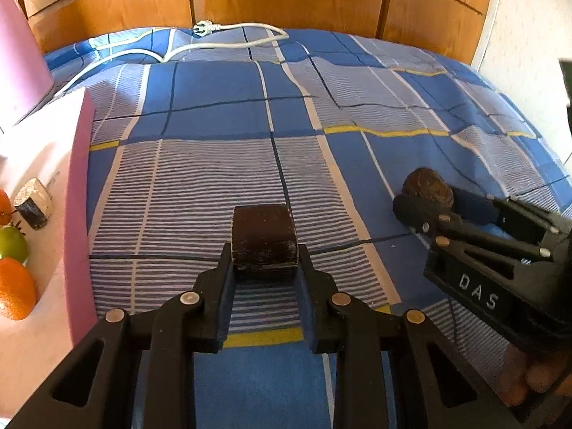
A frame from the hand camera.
Give me the depth of the blue checked cloth. (Unit: cm) No need to be exact.
Answer:
23 cm
The dark brown fruit chunk — how wide is it in reality, in cm? No need to be exact.
Answer:
3 cm
From the camera's point of view, which is nearer: the pink tray or the dark brown fruit chunk?
Answer:
The dark brown fruit chunk
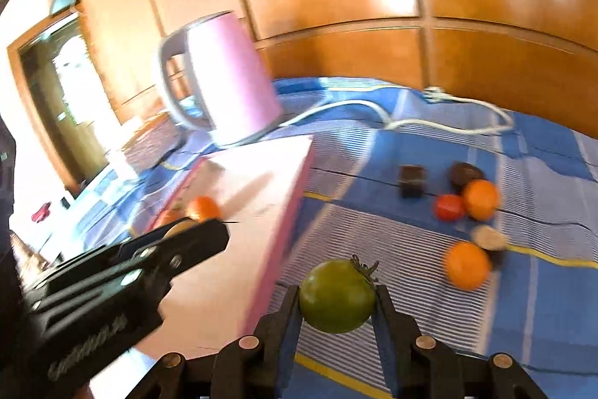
Give me the depth of the green tomato at (337, 296). (Unit: cm) No need to be exact.
Answer:
10 cm
The green tomato at (337, 296) — how wide is it in reality, in cm? No need to be exact.
Answer:
3 cm
From the camera's point of view, which is nearer: the board or the red tomato at (448, 207)?
Answer:
The red tomato
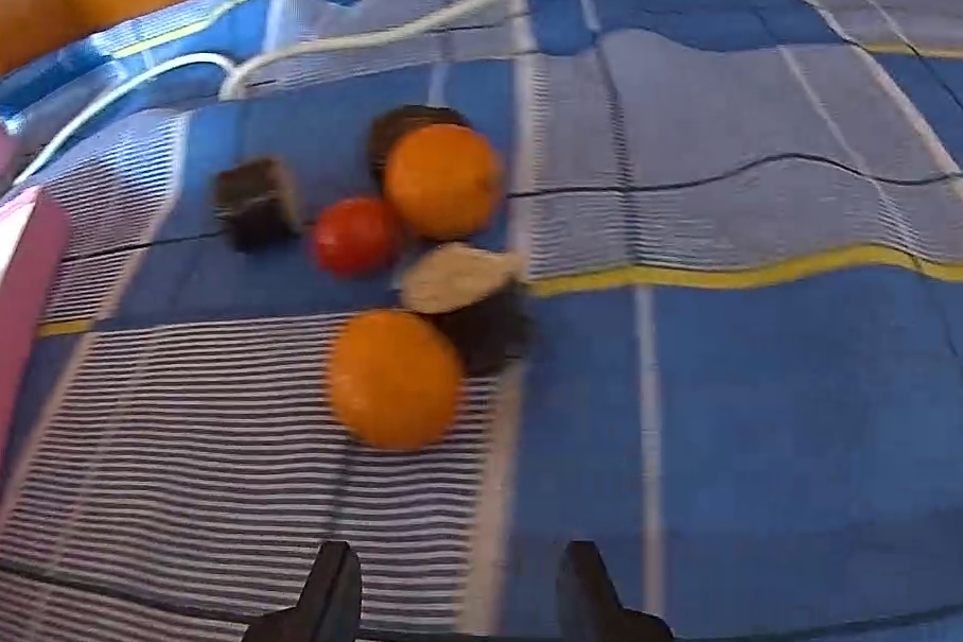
Give me the depth of the red tomato. (Unit: cm) No need to be exact.
Answer:
20 cm
The red tomato — how wide is it in reality, in cm? No need to be exact.
Answer:
3 cm
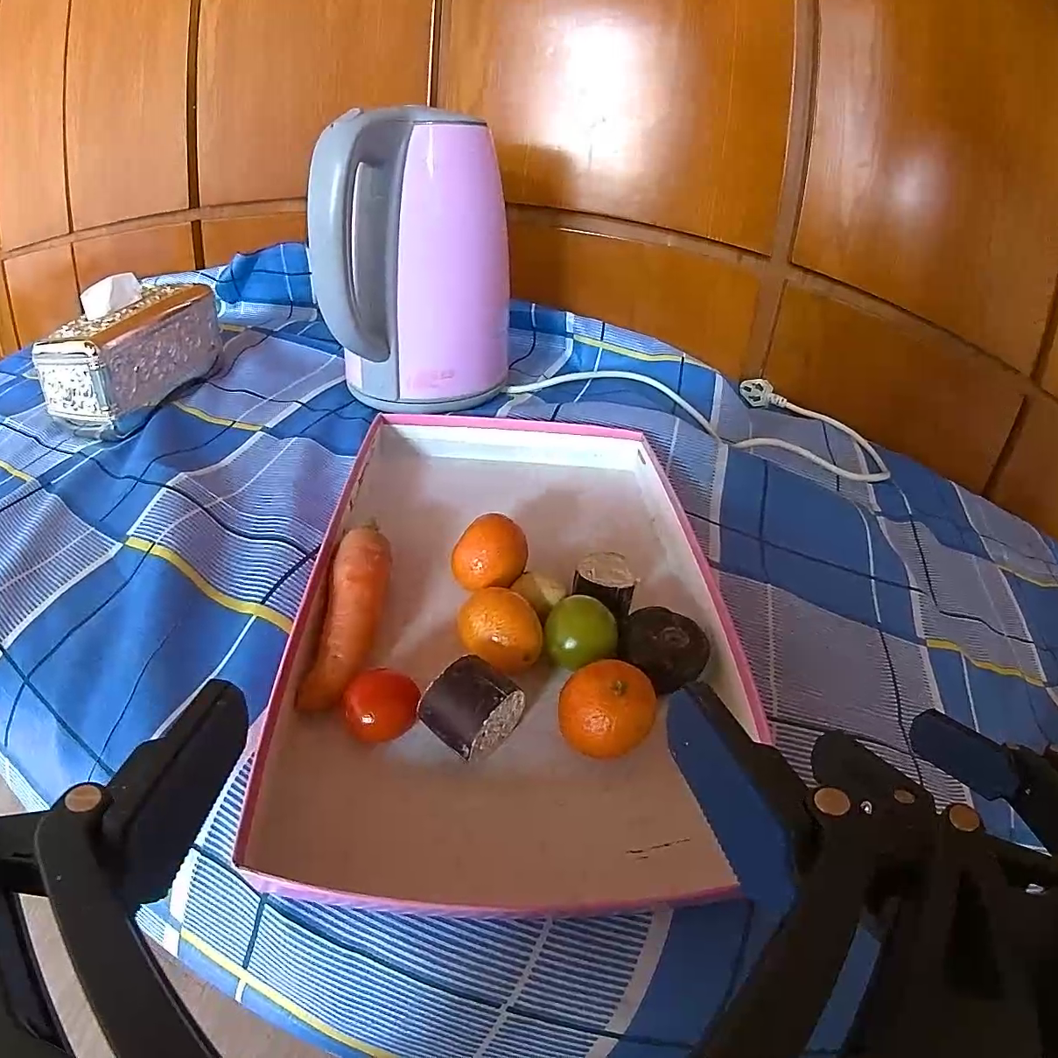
Give me the depth of the blue checked tablecloth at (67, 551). (Unit: cm) No need to be exact.
Answer:
28 cm
